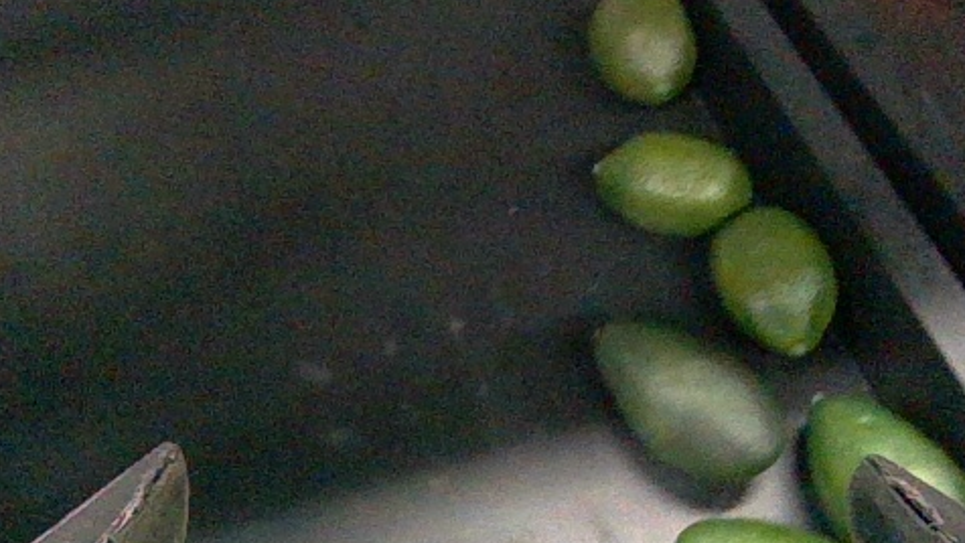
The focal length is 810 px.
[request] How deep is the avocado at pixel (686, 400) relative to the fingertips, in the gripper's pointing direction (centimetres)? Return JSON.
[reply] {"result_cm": 20.5}
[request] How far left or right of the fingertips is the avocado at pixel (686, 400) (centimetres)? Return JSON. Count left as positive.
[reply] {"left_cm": -9.3}
